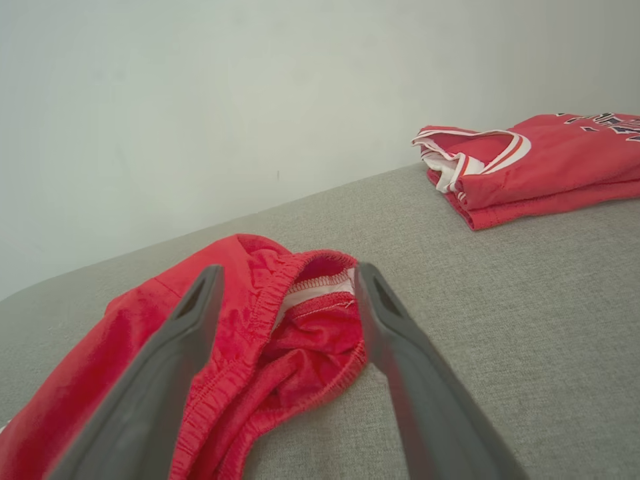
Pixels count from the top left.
<question>Camera-to-spot at pixel [139, 381] range? Reply in plain English.</question>
<answer>The photo places the spot at pixel [139, 381] at a depth of 0.064 meters.</answer>
<question>How far is the spot at pixel [341, 421] from where the picture was taken? Reply in plain English.</question>
<answer>The z-distance from the camera to the spot at pixel [341, 421] is 0.171 meters.</answer>
<question>For this image, determine the depth of the spot at pixel [469, 113]. Reply in plain English.</question>
<answer>The camera sees the spot at pixel [469, 113] at a depth of 0.579 meters.</answer>
<question>Which is the more distant of the spot at pixel [518, 366] and the spot at pixel [637, 435]? Reply in plain English.</question>
<answer>Between the spot at pixel [518, 366] and the spot at pixel [637, 435], the more distant from the lens is the spot at pixel [518, 366].</answer>
<question>distance camera the spot at pixel [605, 449]
Reply in plain English.</question>
<answer>Looking through the camera, the spot at pixel [605, 449] is about 0.132 meters away.</answer>
<question>Estimate the camera's range to the spot at pixel [27, 167]. Reply in plain English.</question>
<answer>The depth of the spot at pixel [27, 167] is 0.614 meters.</answer>
<question>how far apart the spot at pixel [518, 366] and the spot at pixel [637, 435]
Reply in plain English.</question>
<answer>The spot at pixel [518, 366] and the spot at pixel [637, 435] sit about 0.052 meters from each other.</answer>
